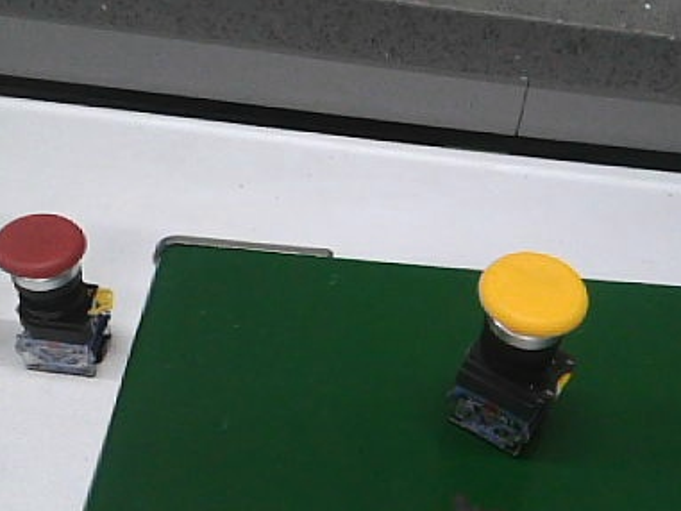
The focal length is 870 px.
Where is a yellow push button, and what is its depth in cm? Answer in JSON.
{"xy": [531, 293], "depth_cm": 29.7}
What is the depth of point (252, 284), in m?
0.389
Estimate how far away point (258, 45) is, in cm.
53.2
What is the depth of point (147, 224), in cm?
50.3
